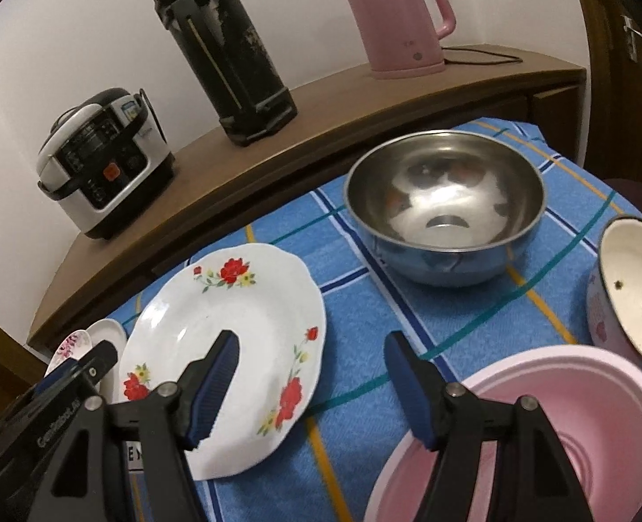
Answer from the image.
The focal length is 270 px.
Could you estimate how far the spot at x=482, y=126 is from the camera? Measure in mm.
275 millimetres
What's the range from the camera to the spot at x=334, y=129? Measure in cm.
28.2 centimetres
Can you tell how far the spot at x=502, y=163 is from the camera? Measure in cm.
15.0 centimetres
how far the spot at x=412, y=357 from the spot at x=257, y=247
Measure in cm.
15.1 centimetres
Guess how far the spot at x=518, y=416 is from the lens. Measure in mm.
58 millimetres
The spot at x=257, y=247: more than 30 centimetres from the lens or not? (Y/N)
N
